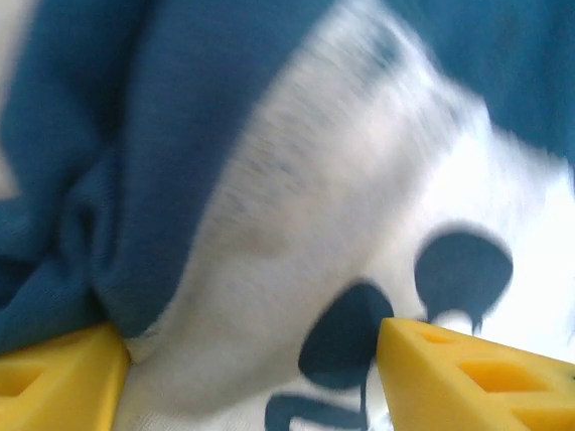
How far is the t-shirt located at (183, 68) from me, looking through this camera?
Approx. 0.075 metres
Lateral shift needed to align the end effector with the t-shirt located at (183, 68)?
Left 0.013 metres
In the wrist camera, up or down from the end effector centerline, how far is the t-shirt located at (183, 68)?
Up 0.060 metres
